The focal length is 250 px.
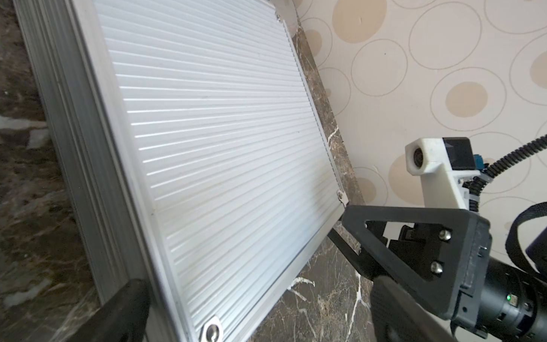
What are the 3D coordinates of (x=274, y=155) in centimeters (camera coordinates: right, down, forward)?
(0.0, -1.1, 18.2)

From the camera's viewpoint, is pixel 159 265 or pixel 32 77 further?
pixel 32 77

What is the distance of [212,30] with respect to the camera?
0.16 metres

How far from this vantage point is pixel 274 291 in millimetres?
145

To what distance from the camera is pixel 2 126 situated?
110mm

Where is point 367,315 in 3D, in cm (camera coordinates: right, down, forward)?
(13.6, 19.5, 39.4)

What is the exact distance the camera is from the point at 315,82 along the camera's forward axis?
0.47m

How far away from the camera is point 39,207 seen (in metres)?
0.12

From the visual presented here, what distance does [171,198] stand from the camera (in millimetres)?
109

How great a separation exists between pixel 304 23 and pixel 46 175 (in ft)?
1.89

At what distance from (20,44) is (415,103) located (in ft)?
1.84

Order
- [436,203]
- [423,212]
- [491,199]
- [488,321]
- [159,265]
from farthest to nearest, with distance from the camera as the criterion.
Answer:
1. [491,199]
2. [436,203]
3. [488,321]
4. [423,212]
5. [159,265]

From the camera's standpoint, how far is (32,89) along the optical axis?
0.12m

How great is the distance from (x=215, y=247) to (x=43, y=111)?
112 mm

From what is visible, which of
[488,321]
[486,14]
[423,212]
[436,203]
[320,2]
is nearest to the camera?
[423,212]

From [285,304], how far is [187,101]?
0.662 ft

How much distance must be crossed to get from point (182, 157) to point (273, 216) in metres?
0.07

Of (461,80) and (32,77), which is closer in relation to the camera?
(32,77)

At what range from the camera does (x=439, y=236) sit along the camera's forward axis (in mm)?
186

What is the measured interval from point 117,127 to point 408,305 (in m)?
0.12

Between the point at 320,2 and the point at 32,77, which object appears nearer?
the point at 32,77

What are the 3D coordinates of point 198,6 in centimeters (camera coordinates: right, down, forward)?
(-4.9, -10.0, 15.4)

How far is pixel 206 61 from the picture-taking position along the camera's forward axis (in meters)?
0.15
